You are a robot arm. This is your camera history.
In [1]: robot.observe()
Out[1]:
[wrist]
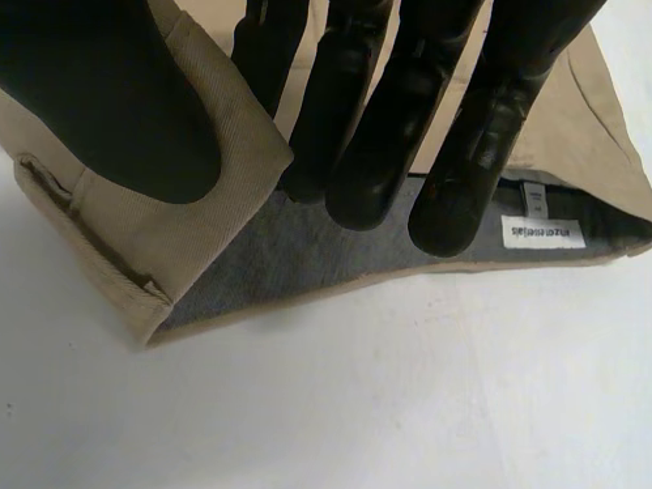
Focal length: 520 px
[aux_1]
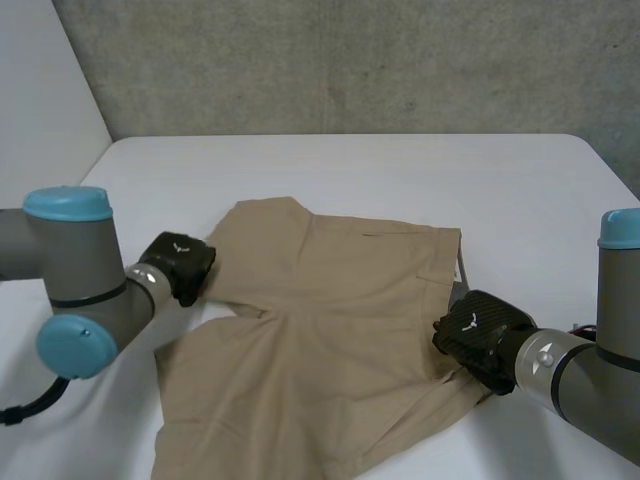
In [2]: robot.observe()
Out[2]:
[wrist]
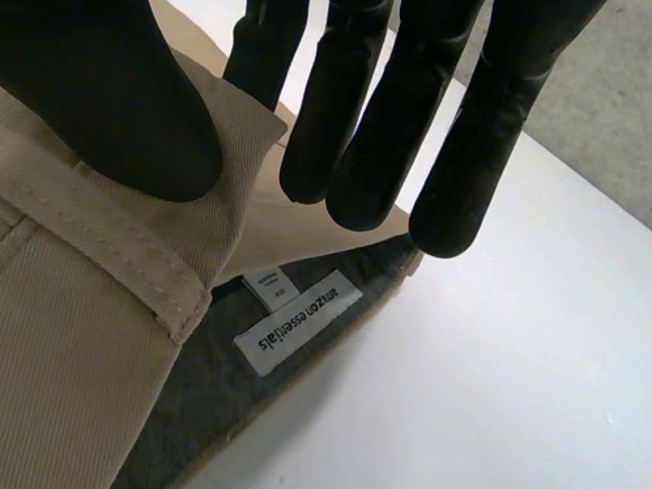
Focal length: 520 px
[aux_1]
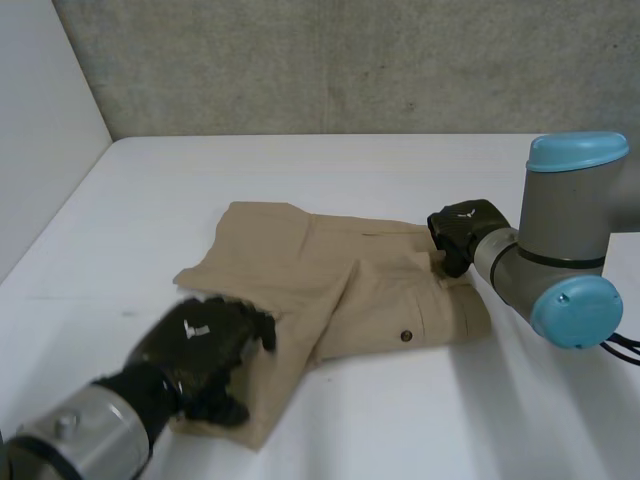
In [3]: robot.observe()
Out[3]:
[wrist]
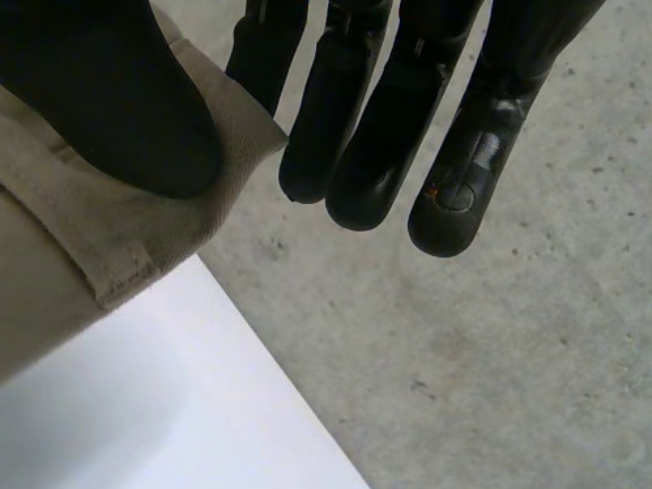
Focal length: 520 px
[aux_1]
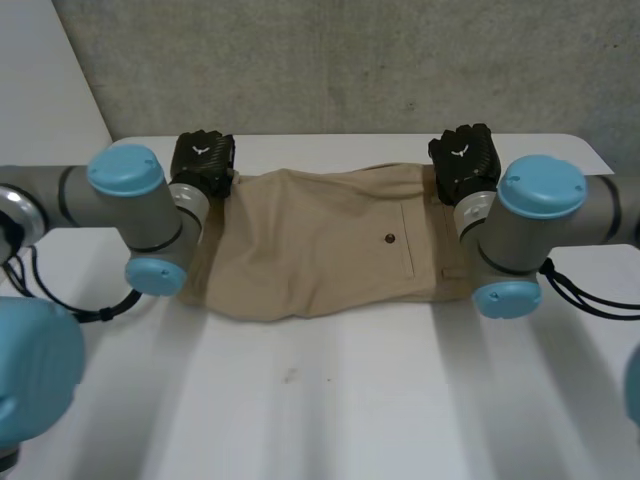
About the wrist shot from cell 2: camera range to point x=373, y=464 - 7.2 inches
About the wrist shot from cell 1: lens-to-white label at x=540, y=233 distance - 11.3 inches
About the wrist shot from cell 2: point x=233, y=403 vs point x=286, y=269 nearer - point x=233, y=403
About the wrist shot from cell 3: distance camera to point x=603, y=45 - 19.8 inches
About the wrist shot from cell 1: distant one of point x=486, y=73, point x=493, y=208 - point x=493, y=208
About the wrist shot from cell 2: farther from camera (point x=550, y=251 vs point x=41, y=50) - point x=550, y=251
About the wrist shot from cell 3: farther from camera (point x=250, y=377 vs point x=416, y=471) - point x=416, y=471
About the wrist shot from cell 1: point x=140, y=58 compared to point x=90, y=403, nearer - point x=140, y=58
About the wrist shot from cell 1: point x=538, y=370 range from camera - 10.3 inches
